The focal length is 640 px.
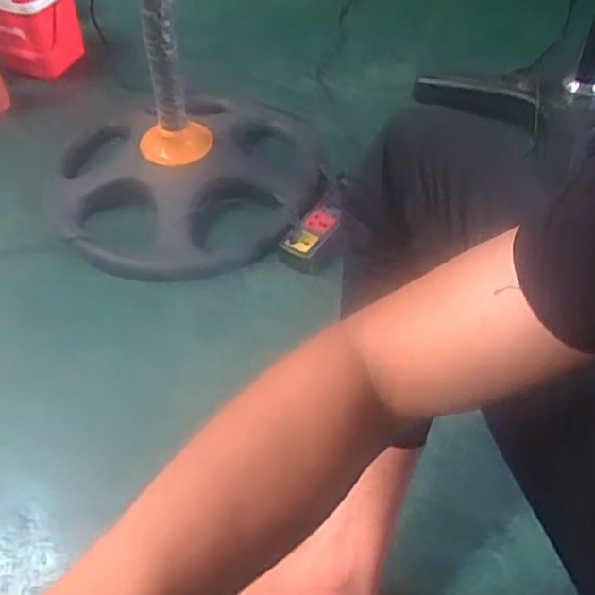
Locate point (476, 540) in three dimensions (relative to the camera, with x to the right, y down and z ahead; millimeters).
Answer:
(212, 288, 754)

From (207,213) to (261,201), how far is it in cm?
10.2

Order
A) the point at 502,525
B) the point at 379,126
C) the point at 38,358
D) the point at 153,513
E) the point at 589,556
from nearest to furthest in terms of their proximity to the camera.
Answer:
the point at 153,513 < the point at 589,556 < the point at 502,525 < the point at 38,358 < the point at 379,126

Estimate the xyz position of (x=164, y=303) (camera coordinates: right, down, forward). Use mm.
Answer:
(-212, 10, 1015)

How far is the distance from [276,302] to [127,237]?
27.4cm

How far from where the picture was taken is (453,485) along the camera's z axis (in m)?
0.80

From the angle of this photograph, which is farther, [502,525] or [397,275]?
[397,275]

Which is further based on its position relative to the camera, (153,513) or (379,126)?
(379,126)

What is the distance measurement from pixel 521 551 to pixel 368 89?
99.6cm

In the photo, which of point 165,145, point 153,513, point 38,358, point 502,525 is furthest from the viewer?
point 165,145

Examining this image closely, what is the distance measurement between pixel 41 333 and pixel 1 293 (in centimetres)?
11.5

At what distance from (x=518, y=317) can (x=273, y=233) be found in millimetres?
830

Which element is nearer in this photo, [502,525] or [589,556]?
[589,556]

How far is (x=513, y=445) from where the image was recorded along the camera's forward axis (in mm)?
524

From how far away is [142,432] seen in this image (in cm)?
88.8

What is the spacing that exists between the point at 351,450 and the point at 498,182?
36.57 inches

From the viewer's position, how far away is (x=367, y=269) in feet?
3.61

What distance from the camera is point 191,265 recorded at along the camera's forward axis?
105.1 centimetres

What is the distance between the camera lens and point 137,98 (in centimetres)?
128.3

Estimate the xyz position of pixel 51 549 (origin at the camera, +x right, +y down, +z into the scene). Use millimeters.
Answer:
(-293, 300, 758)

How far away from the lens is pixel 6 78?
1362 millimetres

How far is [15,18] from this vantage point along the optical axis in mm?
1283

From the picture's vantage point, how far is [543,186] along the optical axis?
112.8 centimetres
